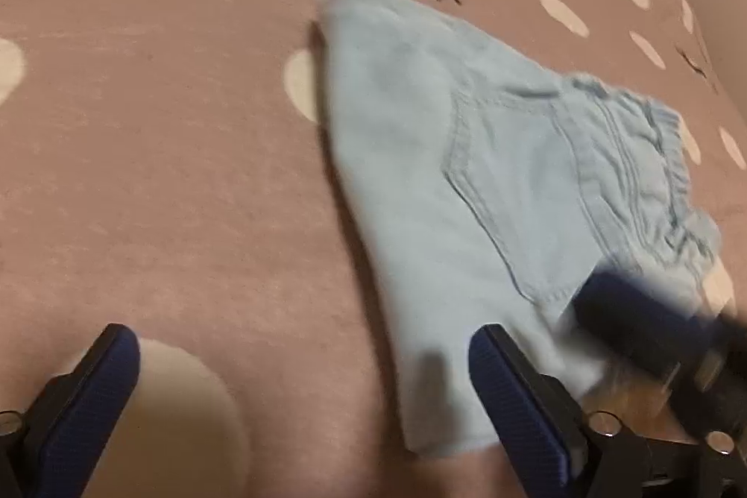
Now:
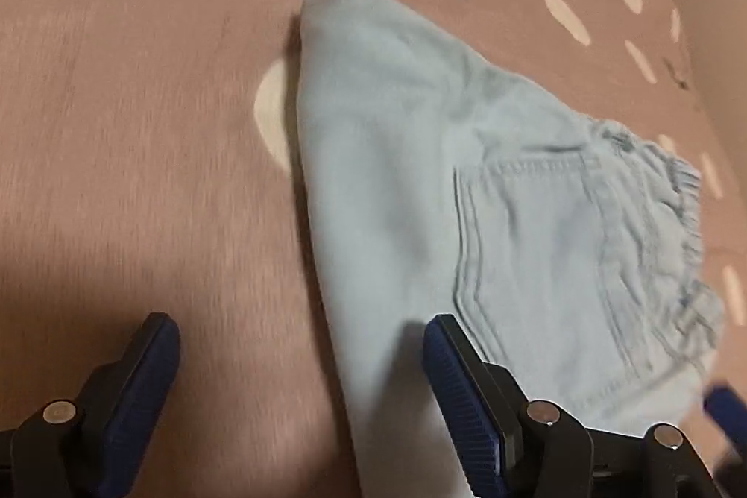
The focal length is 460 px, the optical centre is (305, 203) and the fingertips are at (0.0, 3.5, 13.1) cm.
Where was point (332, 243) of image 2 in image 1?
[352, 164]
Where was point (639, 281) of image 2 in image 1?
[622, 201]
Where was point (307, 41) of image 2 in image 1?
[325, 29]
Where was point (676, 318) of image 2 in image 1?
[667, 236]
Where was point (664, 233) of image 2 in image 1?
[642, 160]
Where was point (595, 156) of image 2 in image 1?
[563, 101]
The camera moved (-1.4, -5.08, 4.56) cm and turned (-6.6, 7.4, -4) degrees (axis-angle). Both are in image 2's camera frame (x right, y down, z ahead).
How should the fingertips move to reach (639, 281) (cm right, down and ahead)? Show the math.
In image 1: (622, 201)
Lens distortion: too large to triangulate
Depth ~ 17.5 cm
Right of the camera ~ 15.9 cm
Down from the camera ~ 3.7 cm
From the fingertips = (right, down, depth) - fingertips = (15.9, 3.7, 17.5) - (0.0, 3.5, 13.1) = (15.9, 0.2, 4.4) cm
Is that point where the fingertips would close? no
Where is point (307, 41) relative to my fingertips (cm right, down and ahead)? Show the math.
In image 1: (325, 29)
Lens distortion: small
Without the rotation = (325, 29) rotated by (6.6, -7.4, 4) degrees = (280, -35)
Shift in y = -35 - 41 = -76 px
Pixels from centre = -35 - 203 = -238 px
Depth = (focal length * move down - pixels from centre * move ahead) / shift = (460 * (-5.08) - (-238) * 4.56) / (-76) = (-2336.8 - (-1085.28)) / (-76) = -1251.52 / (-76) = 16.5 cm
Right of the camera ~ 0.1 cm
Down from the camera ~ -6.1 cm
From the fingertips = (right, down, depth) - fingertips = (0.1, -6.1, 16.5) - (0.0, 3.5, 13.1) = (0.1, -9.6, 3.4) cm
Is that point where the fingertips would close? no
